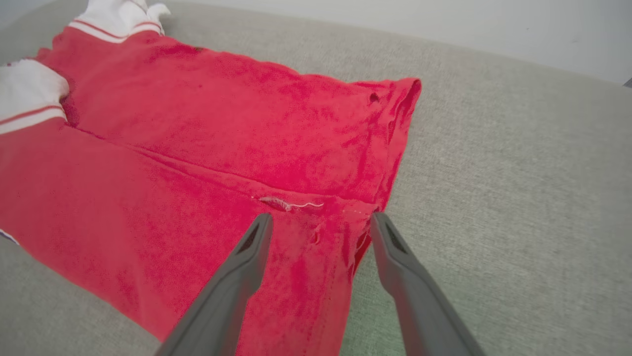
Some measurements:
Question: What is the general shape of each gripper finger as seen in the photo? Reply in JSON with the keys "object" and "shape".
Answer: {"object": "gripper finger", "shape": "long and narrow, tapering towards the tip"}

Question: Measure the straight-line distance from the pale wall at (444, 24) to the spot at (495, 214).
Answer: 0.349 meters.

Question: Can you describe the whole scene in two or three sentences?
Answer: A red piece of fabric with white, red-striped bands at its far left end lies on a grey, textured surface. Two dark gripper fingers reach in from the bottom of the view towards one end of the fabric. A plain, pale area is visible beyond the surface at the top.

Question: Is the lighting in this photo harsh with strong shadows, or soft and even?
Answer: The lighting is soft and fairly even, without strong shadows.

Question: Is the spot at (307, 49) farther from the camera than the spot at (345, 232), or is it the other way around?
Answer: The spot at (307, 49).

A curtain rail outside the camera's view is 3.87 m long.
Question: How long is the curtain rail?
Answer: The curtain rail is 3.87 m long.

